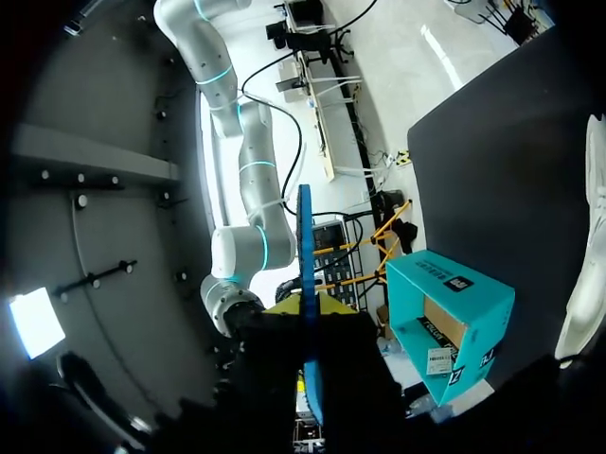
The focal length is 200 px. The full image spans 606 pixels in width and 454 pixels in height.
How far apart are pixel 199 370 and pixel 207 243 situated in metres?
2.21

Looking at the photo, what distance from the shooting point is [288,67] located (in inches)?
106.26

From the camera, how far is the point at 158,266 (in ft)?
7.55

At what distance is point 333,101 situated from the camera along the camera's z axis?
2898mm

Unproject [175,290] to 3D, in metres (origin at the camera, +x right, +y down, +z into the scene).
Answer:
(-2.076, 1.078, 2.510)

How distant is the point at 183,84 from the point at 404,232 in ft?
14.30

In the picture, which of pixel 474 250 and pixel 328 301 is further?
pixel 474 250

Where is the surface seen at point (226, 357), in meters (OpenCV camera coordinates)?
(-1.542, 2.593, 2.937)

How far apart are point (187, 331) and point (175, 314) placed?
1.221 feet

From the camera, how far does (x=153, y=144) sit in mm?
2347

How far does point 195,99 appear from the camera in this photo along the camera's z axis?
100.67 inches

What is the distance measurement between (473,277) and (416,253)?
0.26 metres

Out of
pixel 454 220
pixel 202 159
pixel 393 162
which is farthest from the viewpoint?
pixel 202 159

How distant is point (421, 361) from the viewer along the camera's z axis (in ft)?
1.33

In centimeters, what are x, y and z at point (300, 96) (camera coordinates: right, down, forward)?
(-11.1, -206.1, 278.3)

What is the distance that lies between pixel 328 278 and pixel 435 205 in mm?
2369

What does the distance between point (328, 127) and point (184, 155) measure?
2398 millimetres

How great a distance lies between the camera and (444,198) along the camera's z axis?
444mm

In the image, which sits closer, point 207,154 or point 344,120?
point 207,154

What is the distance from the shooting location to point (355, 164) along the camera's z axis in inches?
119.56

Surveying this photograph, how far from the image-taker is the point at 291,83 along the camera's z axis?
2470mm

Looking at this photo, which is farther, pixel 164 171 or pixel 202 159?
pixel 202 159

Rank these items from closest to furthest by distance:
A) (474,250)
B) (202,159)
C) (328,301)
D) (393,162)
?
1. (328,301)
2. (474,250)
3. (393,162)
4. (202,159)
